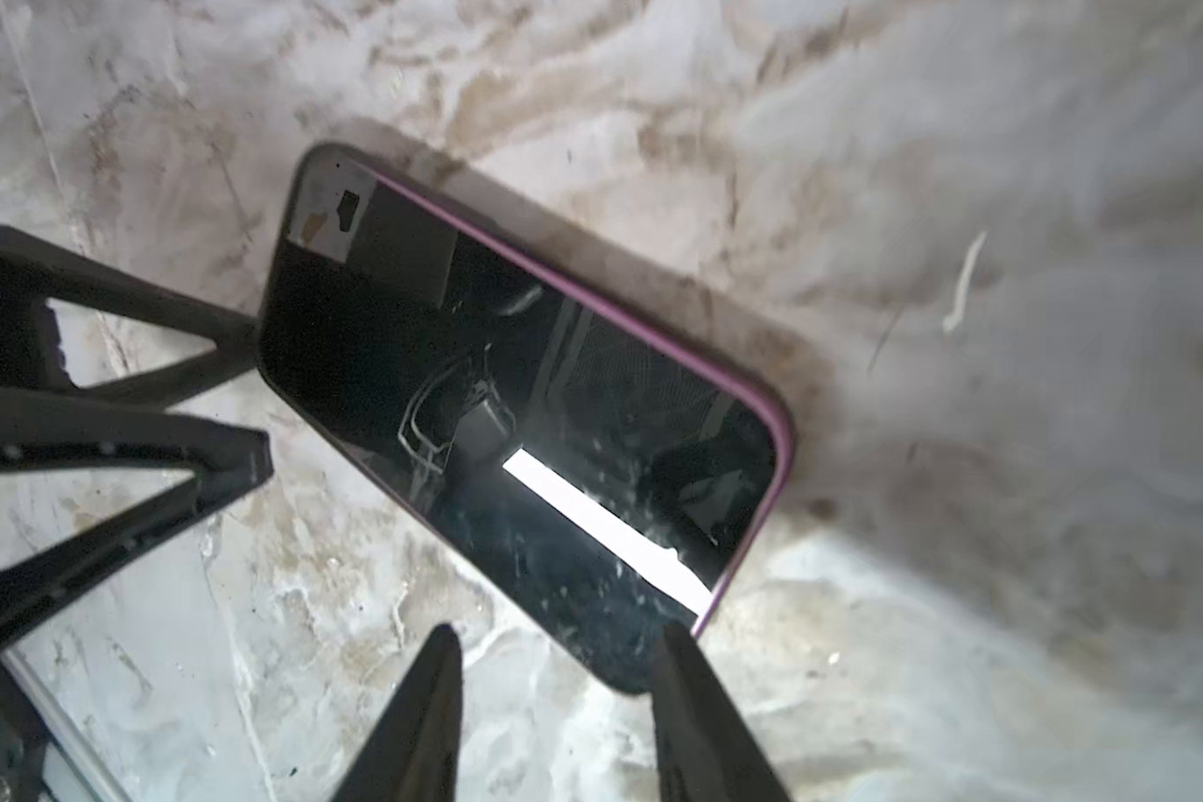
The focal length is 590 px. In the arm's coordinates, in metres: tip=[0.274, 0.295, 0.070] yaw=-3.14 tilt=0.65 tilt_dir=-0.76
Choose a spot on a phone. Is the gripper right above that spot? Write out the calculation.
Phone: at (584, 451)
Where the gripper would land: (646, 551)
Offset right in the picture ≈ -0.015 m
Offset up in the picture ≈ 0.020 m
Picture right, in the arm's axes = (cos(yaw), sin(yaw)) = (cos(-3.14), sin(-3.14)) = (-1.000, -0.002)
Picture up, in the arm's axes = (-sin(yaw), cos(yaw)) = (0.002, -1.000)
Move = offset right × picture right + offset up × picture up = -0.015 × (-1.000, -0.002) + 0.020 × (0.002, -1.000) = (0.015, -0.020) m
Goal = tip + move = (0.274, 0.295) + (0.015, -0.020) = (0.289, 0.275) m
Distance to move = √(0.015² + (-0.020)²) = 0.025 m
Lined up (within 0.02 m)? 0.025 ≥ 0.02, so no
